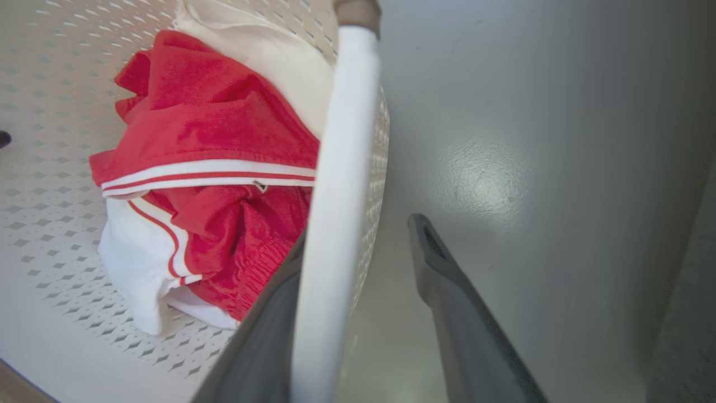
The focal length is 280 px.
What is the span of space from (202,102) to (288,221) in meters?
0.093

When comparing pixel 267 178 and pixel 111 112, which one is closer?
pixel 267 178

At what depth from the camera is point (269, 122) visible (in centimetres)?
17.3

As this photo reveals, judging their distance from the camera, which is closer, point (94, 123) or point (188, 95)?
point (188, 95)

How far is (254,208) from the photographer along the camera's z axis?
17.7 centimetres

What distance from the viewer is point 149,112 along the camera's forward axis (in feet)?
0.552

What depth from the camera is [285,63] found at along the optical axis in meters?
0.181

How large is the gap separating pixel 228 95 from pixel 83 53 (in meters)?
0.146

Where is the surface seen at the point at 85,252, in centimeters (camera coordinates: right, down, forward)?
(-22.8, 4.3, 21.9)

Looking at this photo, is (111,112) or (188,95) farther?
(111,112)

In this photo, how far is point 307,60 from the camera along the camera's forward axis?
0.180m

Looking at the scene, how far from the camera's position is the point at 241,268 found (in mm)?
171

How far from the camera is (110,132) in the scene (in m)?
0.241

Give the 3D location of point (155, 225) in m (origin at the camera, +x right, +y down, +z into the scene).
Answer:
(-0.138, 0.017, 0.183)

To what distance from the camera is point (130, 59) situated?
0.225 meters

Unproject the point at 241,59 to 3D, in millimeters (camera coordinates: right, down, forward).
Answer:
(-78, -96, 182)

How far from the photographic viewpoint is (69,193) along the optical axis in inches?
8.72

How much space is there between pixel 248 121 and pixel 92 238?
19.3cm

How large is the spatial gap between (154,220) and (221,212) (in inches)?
2.10

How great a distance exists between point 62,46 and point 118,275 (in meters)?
0.177

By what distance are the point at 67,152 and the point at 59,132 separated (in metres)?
0.017
